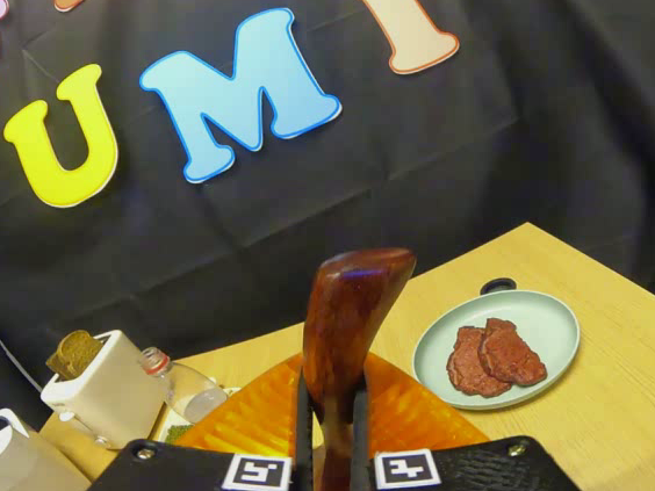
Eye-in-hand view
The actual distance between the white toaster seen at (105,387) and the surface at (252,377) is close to 0.253 meters.
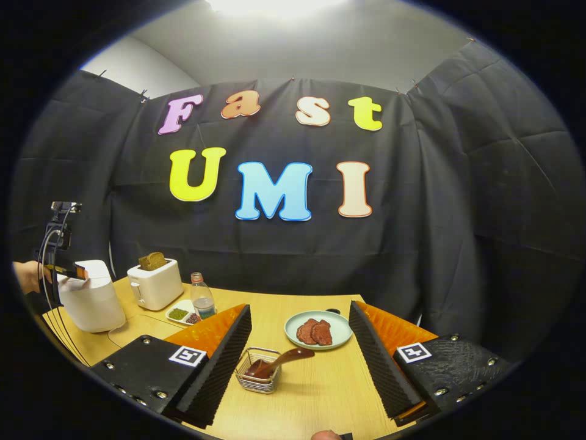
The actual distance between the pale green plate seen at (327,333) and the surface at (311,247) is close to 0.484 meters.
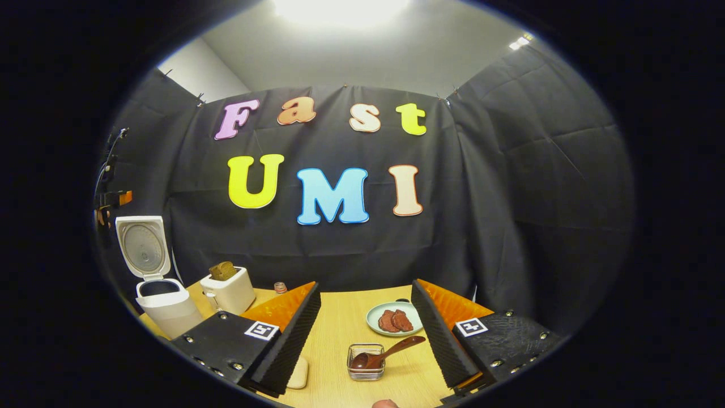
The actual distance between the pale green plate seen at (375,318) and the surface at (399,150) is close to 0.932 meters.
